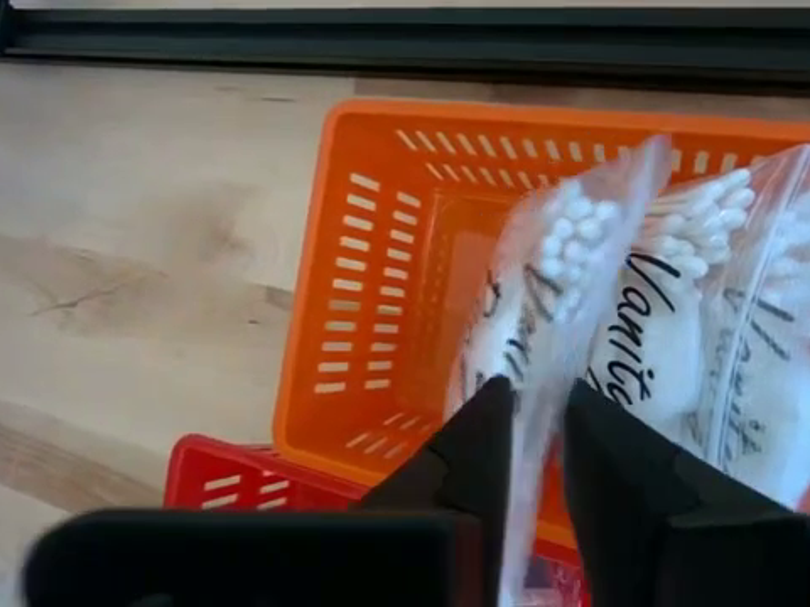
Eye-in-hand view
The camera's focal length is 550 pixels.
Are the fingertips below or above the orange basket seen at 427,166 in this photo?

Below.

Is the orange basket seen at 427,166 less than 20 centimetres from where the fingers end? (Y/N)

Y.

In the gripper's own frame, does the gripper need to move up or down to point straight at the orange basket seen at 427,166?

Up.

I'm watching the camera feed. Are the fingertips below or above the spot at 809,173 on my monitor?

Below.

